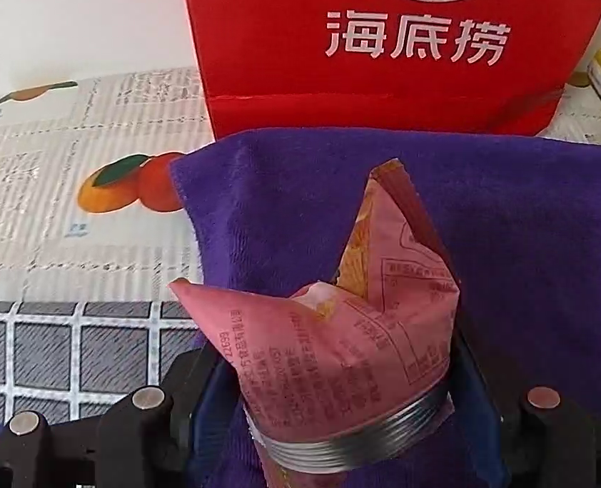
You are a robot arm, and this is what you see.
Question: which is nearer, the spot at pixel column 61, row 486 or the spot at pixel column 443, row 333
Options: the spot at pixel column 443, row 333 | the spot at pixel column 61, row 486
Answer: the spot at pixel column 61, row 486

Question: I need to know if the spot at pixel column 228, row 378 is closer than 7 cm to the camera.
Options: Yes | No
Answer: No

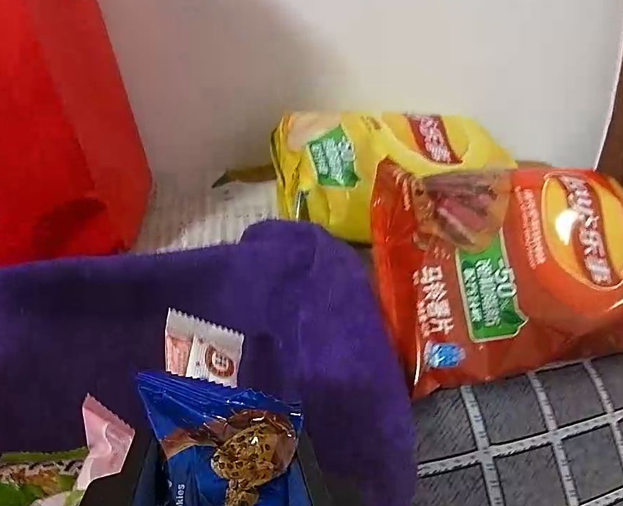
Question: which is nearer, the spot at pixel column 577, row 424 or the spot at pixel column 201, row 234
Options: the spot at pixel column 201, row 234 | the spot at pixel column 577, row 424
Answer: the spot at pixel column 577, row 424

Question: I need to know if the spot at pixel column 278, row 452 is closer than 4.4 cm to the camera.
Options: Yes | No
Answer: No

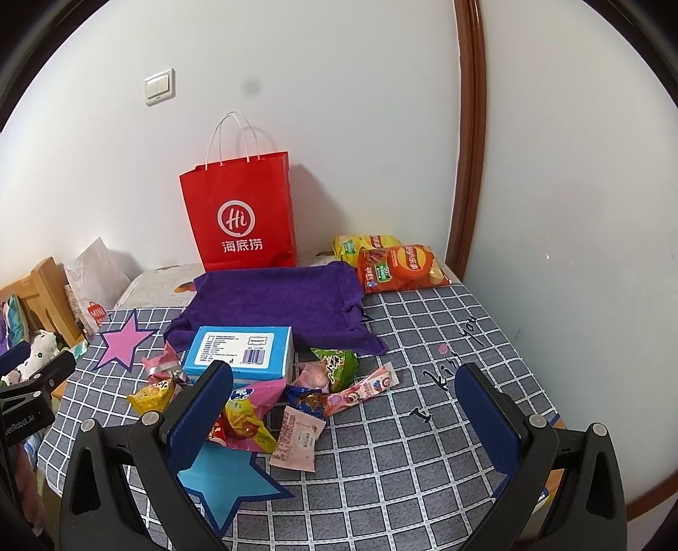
Question: which is nearer, the spot at pixel column 308, row 253 or the spot at pixel column 405, row 404
Options: the spot at pixel column 308, row 253 | the spot at pixel column 405, row 404
Answer: the spot at pixel column 405, row 404

Question: I need to know if the spot at pixel column 411, row 265 is closer than 94 cm to the camera.
Options: Yes | No
Answer: Yes

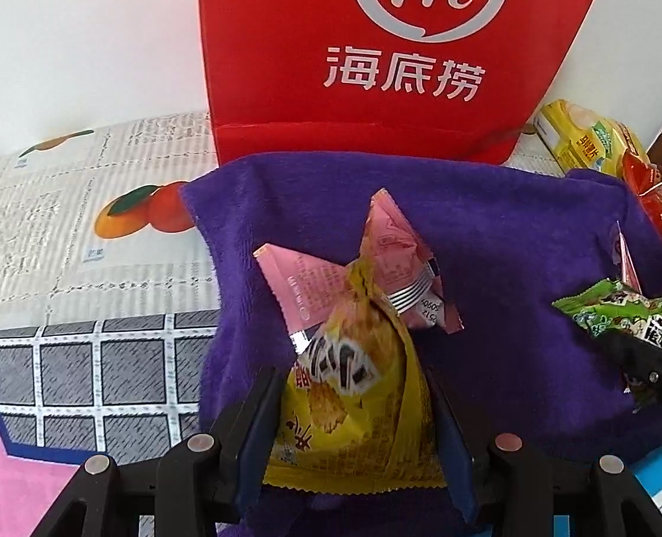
Question: which is nearer, the spot at pixel column 273, row 410 or the spot at pixel column 615, row 229
Options: the spot at pixel column 615, row 229 | the spot at pixel column 273, row 410
Answer: the spot at pixel column 273, row 410

Question: I need to know if the spot at pixel column 81, row 181 is closer than 50 cm to the camera.
Options: No | Yes
Answer: Yes

